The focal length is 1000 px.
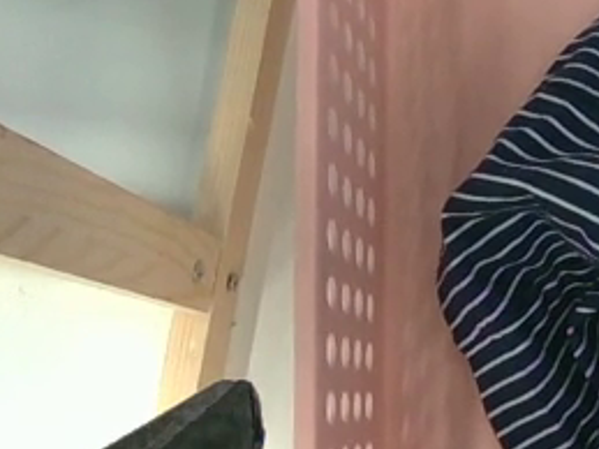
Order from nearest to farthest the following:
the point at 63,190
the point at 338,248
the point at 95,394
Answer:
the point at 63,190
the point at 338,248
the point at 95,394

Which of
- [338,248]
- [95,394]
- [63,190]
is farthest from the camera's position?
[95,394]

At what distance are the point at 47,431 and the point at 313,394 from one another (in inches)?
5.38

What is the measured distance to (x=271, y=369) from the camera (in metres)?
0.333

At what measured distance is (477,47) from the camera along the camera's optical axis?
336 mm

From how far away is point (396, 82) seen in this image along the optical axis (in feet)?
1.113

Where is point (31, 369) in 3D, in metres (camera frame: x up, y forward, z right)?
(-0.048, 0.354, -0.085)

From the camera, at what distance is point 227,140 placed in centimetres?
33.3

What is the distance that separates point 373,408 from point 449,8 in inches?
5.40

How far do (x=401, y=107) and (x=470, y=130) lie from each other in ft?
0.080

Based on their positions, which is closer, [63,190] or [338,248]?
[63,190]

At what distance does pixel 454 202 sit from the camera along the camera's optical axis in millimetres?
285

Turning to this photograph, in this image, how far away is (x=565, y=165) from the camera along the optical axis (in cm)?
25.7

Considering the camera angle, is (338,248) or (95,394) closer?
(338,248)

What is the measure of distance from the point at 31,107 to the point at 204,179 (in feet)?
0.246

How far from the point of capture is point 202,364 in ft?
1.047

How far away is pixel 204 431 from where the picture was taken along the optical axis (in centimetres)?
12.9

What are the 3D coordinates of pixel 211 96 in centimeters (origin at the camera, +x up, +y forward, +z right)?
(4.3, 35.6, -2.7)

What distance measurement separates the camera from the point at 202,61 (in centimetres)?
35.9

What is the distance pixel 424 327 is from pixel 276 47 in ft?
0.339

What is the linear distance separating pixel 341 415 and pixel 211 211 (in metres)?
0.090

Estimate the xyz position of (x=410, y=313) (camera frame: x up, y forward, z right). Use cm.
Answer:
(-2.9, 32.4, 3.7)
